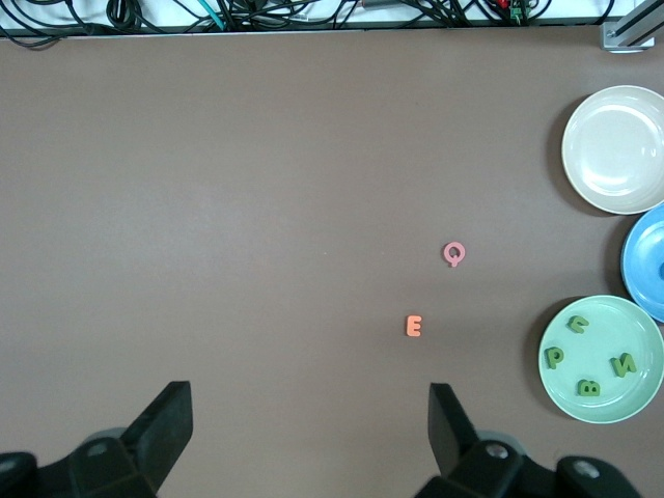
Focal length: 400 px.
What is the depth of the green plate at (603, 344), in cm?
62.5
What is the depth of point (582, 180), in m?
0.630
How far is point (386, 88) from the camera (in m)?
0.633
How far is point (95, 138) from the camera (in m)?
0.625
